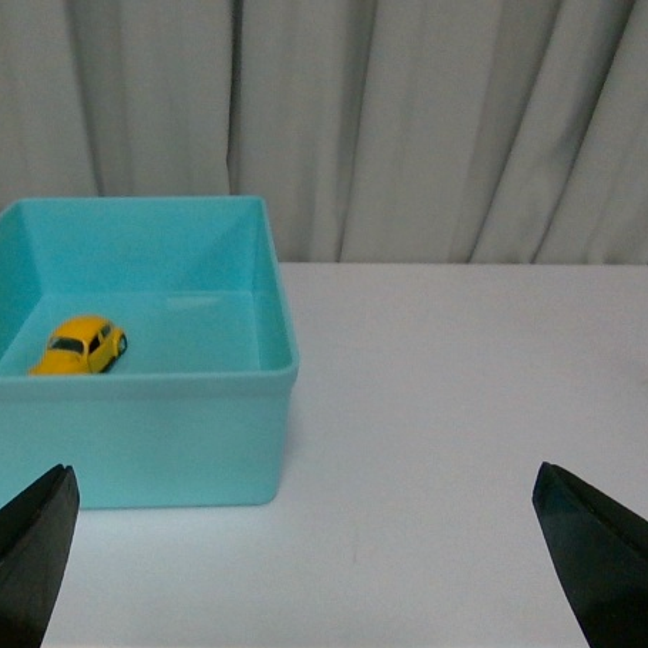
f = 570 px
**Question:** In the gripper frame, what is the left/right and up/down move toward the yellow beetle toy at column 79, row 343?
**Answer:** Left 5.4in and down 5.8in.

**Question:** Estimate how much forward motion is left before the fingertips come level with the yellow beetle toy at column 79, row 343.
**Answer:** Around 12.1in.

